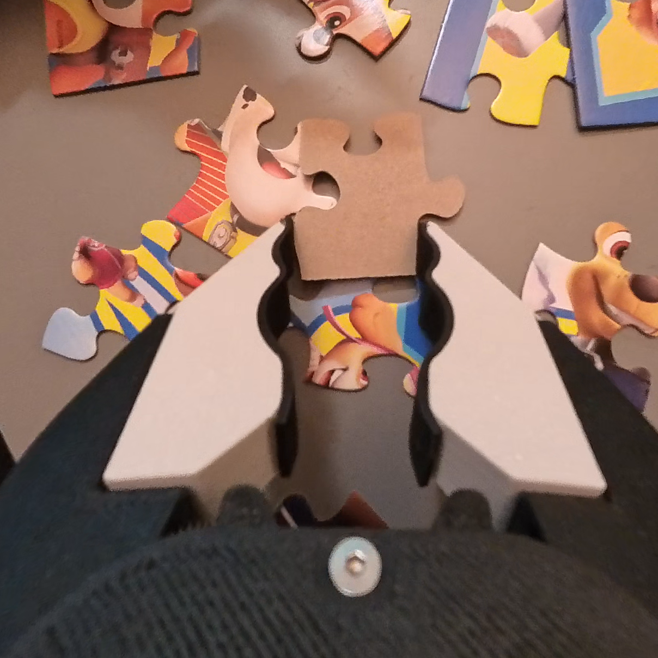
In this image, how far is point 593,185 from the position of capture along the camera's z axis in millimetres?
143

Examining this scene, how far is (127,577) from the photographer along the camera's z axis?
0.06 meters

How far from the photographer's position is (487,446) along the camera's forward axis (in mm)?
69

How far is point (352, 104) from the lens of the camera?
153 millimetres

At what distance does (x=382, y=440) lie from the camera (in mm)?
157

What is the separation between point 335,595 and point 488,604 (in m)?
0.02

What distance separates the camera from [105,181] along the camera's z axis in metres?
0.17

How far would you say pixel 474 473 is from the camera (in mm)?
70

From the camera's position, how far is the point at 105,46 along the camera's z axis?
163mm

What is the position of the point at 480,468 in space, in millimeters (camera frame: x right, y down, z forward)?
(23, 20, 69)

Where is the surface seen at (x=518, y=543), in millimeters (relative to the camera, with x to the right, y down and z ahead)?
(23, 25, 55)

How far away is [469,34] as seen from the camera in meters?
0.14

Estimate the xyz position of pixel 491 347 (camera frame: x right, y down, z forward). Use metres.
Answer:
(0.032, 0.003, 0.084)
